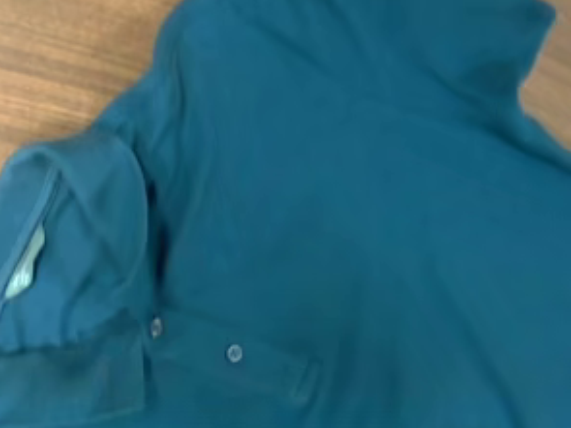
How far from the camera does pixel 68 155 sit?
36.3 cm

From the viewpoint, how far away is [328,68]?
448mm

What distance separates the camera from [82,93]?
1.240 feet

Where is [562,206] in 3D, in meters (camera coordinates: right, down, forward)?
(0.207, -0.005, 0.533)

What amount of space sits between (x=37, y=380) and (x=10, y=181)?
12.4 cm

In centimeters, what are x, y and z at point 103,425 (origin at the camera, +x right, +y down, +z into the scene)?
(-11.7, 13.7, 38.6)

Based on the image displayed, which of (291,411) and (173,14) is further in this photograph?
(291,411)

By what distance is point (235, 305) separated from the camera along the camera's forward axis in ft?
1.392

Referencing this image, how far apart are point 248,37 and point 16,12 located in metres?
0.149

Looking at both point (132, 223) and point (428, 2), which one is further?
point (428, 2)

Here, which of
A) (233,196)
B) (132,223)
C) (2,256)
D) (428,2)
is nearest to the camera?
(2,256)

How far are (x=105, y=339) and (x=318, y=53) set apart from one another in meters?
0.238

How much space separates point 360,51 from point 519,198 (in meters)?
0.169

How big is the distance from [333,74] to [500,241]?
18.3 cm

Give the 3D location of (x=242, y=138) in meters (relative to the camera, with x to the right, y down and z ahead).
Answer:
(-0.030, -0.050, 0.424)

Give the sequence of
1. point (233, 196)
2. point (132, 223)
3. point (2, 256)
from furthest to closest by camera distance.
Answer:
1. point (233, 196)
2. point (132, 223)
3. point (2, 256)

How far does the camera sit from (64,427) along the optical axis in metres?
0.375

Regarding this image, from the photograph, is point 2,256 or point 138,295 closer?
point 2,256

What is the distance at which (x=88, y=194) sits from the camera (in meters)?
0.368

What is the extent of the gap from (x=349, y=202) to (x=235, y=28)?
0.467ft

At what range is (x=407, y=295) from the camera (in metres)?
0.481

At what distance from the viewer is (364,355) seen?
46.7 cm

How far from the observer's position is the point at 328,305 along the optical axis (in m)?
0.454
